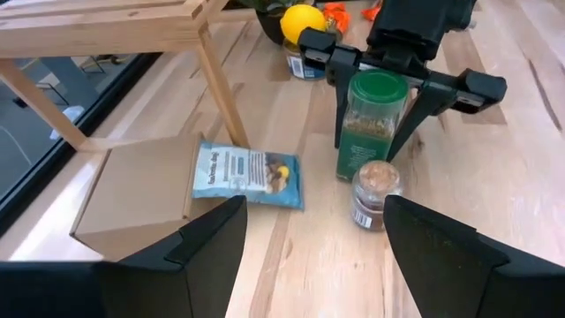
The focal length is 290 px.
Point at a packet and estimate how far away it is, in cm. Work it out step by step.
Position in the image: (258, 175)
Opposite edges: (196, 169), (301, 180)
Span in pixels = √((301 - 196)² + (180 - 169)²) = 106 px
True span ≈ 10.4 cm
Depth = focal length × true span / span in pixels = 290 × 10.4 / 106 = 28.5 cm
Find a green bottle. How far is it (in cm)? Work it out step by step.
Position in the image: (377, 94)
Opposite edges: (344, 121), (394, 130)
Span in pixels = √((394 - 344)² + (130 - 121)²) = 51 px
True span ≈ 4.1 cm
Depth = focal length × true span / span in pixels = 290 × 4.1 / 51 = 23.3 cm
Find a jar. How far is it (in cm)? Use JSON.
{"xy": [377, 176], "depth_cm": 22.5}
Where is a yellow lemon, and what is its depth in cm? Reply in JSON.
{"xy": [303, 16], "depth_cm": 38.2}
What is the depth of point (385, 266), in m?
0.24
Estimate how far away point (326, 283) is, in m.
0.23
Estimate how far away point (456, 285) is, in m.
0.07
